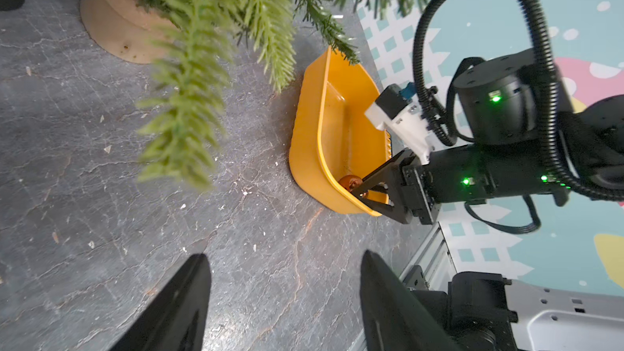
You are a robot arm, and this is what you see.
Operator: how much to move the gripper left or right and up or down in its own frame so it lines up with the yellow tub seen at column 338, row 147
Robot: Right by 10.5 centimeters / down by 12.9 centimeters.
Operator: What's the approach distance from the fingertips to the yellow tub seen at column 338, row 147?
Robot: 35.2 centimeters.
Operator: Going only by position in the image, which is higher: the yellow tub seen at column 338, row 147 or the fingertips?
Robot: The yellow tub seen at column 338, row 147.
